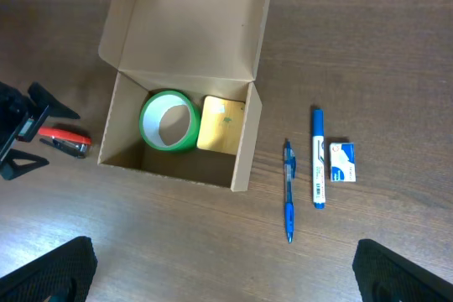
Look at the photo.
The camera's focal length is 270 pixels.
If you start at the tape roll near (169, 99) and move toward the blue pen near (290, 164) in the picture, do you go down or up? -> down
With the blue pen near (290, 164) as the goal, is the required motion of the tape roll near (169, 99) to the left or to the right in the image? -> right
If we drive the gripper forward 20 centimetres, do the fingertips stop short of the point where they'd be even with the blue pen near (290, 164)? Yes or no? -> Yes
